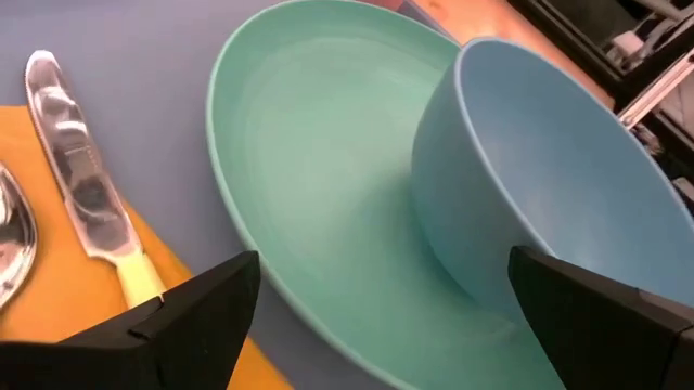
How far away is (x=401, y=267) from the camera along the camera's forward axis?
18.1 cm

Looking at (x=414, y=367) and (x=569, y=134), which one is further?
(x=569, y=134)

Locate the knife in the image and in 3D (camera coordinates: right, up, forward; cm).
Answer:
[81, 184], at (-9.5, 0.5, 12.3)

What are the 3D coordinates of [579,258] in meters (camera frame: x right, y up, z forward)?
(0.131, -0.034, 0.198)

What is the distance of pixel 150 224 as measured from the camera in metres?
0.136

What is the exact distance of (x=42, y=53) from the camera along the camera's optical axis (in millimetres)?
149

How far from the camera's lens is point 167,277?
0.121 m

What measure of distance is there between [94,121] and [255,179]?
0.070 metres

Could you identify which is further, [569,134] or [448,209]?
[569,134]

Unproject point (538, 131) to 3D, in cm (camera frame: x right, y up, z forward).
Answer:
(11.7, 4.2, 21.6)

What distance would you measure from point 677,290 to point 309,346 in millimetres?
166

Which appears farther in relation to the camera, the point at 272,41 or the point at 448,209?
the point at 272,41

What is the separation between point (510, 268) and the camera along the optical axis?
10.9 centimetres

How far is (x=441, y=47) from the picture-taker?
271 millimetres

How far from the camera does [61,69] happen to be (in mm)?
152

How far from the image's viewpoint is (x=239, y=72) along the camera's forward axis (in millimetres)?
163

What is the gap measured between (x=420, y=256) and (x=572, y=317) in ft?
0.359

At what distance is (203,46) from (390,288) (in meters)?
0.170
